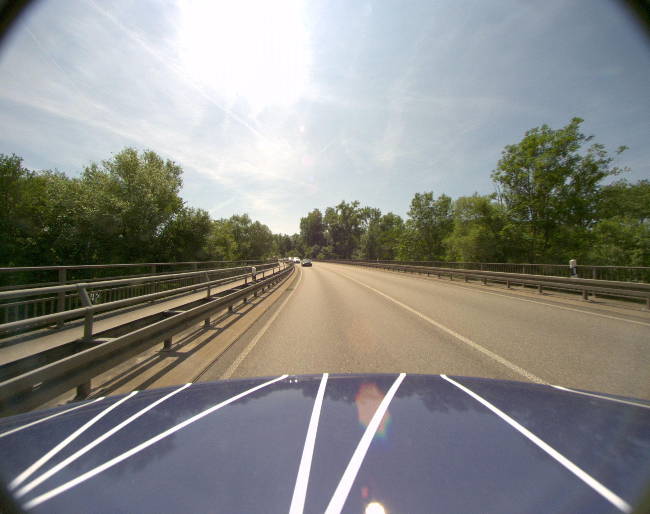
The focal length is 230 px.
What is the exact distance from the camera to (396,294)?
33.3 ft

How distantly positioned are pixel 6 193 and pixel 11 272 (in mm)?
5835

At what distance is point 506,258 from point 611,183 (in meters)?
72.1

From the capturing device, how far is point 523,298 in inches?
309

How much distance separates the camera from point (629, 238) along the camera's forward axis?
15.8 m

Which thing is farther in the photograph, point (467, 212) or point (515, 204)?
point (467, 212)

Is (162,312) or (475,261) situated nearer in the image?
(162,312)

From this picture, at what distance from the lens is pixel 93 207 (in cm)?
1624

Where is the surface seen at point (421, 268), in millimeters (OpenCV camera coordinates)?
(6850, 634, 16489)

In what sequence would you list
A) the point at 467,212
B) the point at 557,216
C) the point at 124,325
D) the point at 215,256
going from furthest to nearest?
the point at 215,256 > the point at 467,212 > the point at 557,216 > the point at 124,325

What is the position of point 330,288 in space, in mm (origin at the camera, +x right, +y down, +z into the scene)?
(253, 1600, 12619)

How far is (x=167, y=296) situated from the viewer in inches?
304

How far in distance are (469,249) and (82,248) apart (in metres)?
28.2

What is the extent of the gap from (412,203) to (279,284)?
27.3 m

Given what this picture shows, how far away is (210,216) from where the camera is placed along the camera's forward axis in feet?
72.4

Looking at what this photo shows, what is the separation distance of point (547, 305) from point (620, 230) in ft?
61.6

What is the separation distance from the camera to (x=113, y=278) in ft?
52.2

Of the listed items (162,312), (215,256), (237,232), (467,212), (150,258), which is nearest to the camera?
(162,312)

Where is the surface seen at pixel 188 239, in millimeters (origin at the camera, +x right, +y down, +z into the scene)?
(-12676, -1881, 20948)

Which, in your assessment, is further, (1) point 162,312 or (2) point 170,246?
(2) point 170,246

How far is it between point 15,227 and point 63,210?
2.78 metres

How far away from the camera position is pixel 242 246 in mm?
53599

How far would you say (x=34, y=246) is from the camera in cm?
1538
